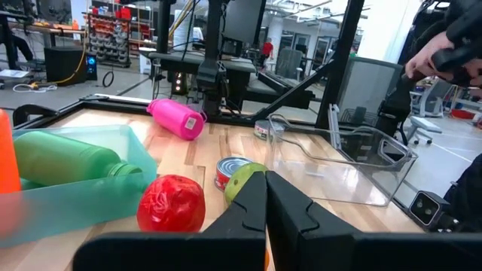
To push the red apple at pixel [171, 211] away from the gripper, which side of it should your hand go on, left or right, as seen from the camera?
right

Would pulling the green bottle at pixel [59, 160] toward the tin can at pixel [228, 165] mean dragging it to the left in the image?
no

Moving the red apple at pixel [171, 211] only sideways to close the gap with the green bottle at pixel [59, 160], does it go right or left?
left

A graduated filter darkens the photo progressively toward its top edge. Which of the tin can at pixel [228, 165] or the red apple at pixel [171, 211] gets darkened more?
the tin can

